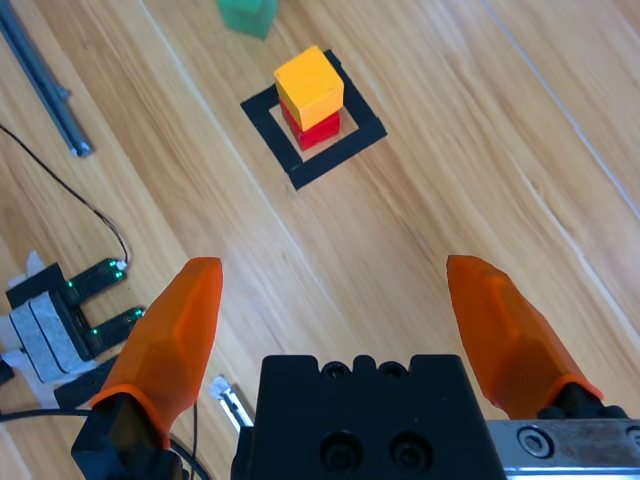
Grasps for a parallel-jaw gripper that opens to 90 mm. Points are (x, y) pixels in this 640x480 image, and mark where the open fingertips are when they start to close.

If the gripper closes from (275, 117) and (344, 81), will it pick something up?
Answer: Yes

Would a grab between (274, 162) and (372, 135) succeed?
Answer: No

